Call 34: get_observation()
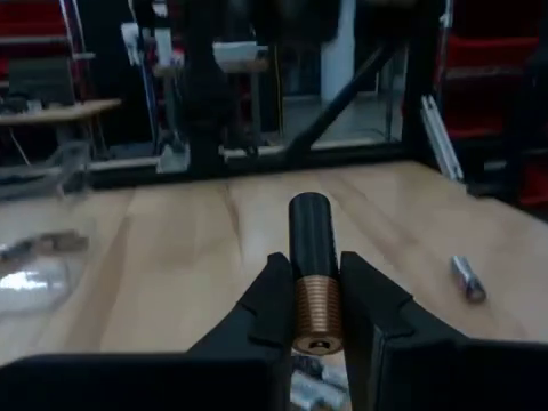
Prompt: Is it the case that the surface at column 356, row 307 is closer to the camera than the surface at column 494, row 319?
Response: Yes.

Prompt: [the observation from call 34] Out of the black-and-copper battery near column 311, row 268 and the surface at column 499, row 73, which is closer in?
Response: black-and-copper battery near column 311, row 268

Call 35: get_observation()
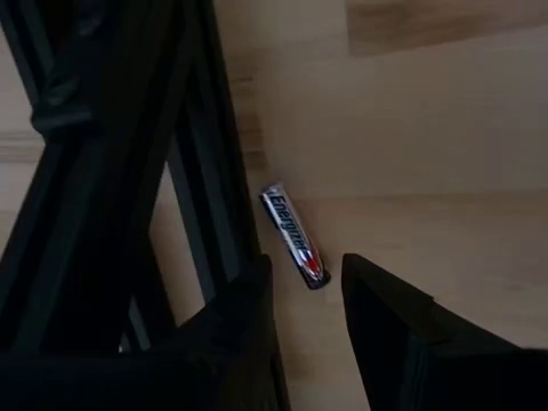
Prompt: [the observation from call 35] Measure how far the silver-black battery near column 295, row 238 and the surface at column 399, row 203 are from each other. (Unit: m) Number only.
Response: 0.039

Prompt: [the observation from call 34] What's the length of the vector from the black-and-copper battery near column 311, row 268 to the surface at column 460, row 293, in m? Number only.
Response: 0.251

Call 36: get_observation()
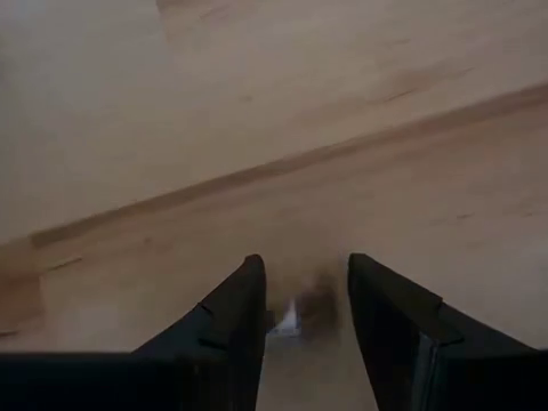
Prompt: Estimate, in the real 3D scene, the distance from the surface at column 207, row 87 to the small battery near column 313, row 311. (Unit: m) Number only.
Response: 0.081

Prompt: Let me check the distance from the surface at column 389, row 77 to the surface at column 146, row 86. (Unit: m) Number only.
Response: 0.082

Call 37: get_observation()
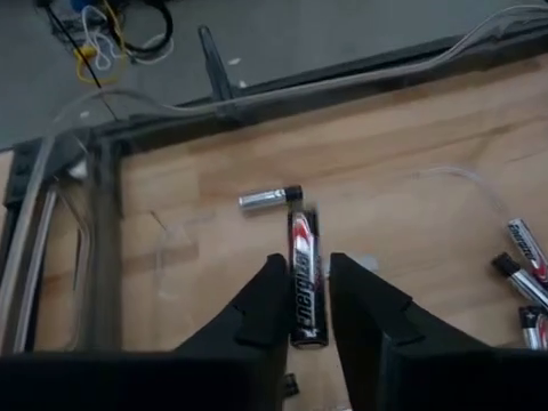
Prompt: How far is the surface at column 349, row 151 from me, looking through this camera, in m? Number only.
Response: 0.278

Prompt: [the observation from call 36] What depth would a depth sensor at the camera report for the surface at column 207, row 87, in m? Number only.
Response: 0.124

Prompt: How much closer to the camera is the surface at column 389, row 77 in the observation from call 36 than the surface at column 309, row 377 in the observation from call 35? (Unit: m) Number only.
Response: 0.053

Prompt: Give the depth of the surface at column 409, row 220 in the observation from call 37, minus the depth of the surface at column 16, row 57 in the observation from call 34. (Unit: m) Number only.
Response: -2.607

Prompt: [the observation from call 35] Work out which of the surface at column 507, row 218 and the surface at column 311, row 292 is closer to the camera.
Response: surface at column 507, row 218

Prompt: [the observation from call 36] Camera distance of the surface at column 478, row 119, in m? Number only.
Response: 0.120

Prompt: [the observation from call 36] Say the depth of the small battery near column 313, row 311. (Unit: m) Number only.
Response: 0.114

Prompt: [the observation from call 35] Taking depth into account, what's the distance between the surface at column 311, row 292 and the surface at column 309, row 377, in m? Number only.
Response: 0.050

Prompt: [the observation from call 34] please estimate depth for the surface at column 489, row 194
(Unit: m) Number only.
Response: 0.487

